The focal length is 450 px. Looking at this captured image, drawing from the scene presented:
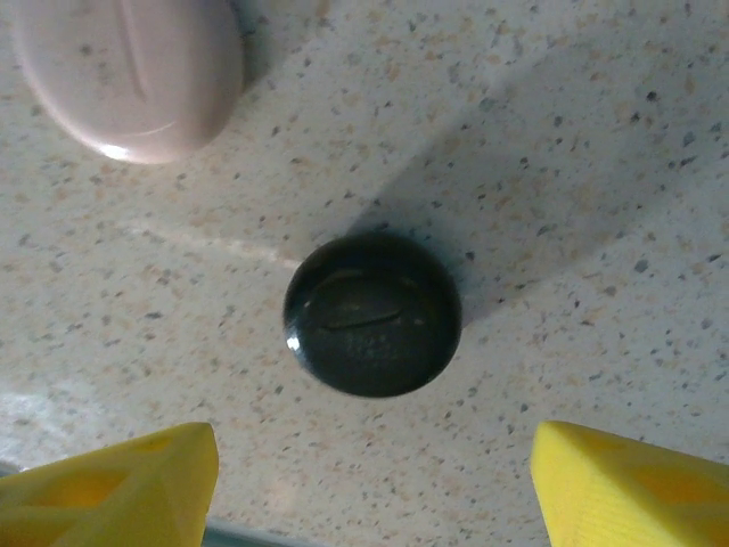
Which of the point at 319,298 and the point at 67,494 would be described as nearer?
the point at 67,494

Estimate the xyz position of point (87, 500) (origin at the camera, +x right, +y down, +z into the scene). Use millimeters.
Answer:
(-45, 36, 72)

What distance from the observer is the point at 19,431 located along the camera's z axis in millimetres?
179

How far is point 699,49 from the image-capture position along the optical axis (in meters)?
0.098

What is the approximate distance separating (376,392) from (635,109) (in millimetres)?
97

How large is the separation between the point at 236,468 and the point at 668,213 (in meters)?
0.169

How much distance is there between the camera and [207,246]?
0.435ft

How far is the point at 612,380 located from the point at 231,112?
0.134m

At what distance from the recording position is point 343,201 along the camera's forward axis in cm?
12.2

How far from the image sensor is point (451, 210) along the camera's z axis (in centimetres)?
12.0

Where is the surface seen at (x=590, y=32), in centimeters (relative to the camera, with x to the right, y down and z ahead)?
(5.0, -5.5, 9.9)

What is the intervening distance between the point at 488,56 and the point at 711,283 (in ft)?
0.285

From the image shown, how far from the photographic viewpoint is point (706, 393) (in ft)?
0.449

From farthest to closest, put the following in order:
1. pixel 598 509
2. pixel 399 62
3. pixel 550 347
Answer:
1. pixel 550 347
2. pixel 399 62
3. pixel 598 509

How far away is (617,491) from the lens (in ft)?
0.205

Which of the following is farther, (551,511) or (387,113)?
(387,113)

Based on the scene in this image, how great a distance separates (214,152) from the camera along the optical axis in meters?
0.120
